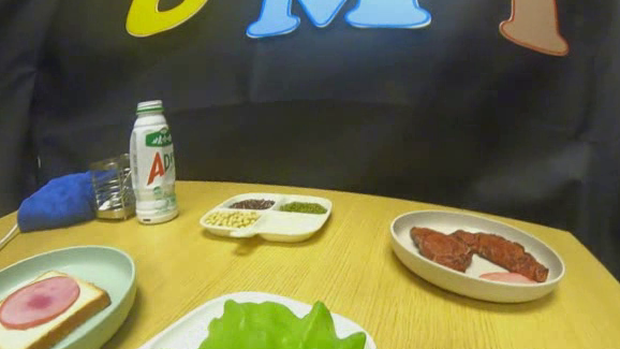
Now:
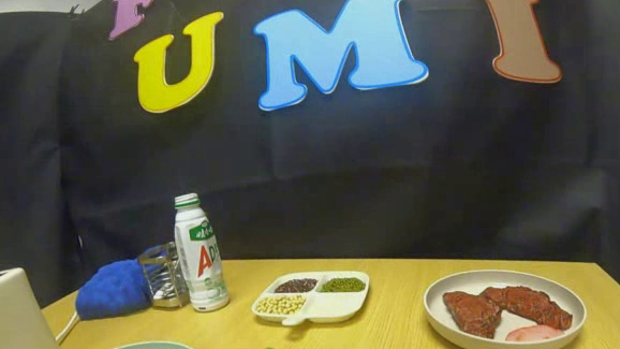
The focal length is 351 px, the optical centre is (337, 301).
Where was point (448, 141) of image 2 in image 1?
[437, 92]
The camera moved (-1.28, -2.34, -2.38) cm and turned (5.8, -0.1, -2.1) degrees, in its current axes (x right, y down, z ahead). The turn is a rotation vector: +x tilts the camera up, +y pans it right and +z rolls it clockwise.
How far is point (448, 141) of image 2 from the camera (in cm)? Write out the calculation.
In image 1: (437, 92)
Lens distortion: too large to triangulate
Depth by eye ≈ 53.4 cm
